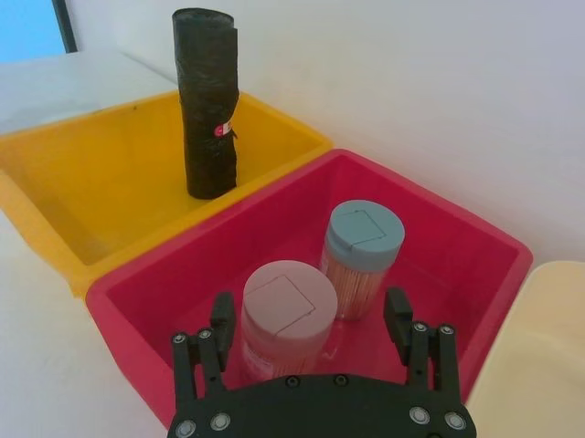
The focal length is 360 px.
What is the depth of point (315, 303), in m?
0.188
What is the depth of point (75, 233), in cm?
31.0
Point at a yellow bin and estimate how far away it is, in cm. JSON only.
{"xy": [94, 192], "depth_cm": 35.2}
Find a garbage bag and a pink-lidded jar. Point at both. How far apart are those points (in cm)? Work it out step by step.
Garbage bag: pixel (206, 34), depth ≈ 25.6 cm
Pink-lidded jar: pixel (289, 307), depth ≈ 18.3 cm
Difference in the image plane ≈ 18.7 cm
Depth difference = 25.6 - 18.3 = 7.3 cm
Total distance = √(difference in the image plane² + depth difference²) = √(18.7² + 7.3²) = 20.1 cm
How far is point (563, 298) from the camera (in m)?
0.261
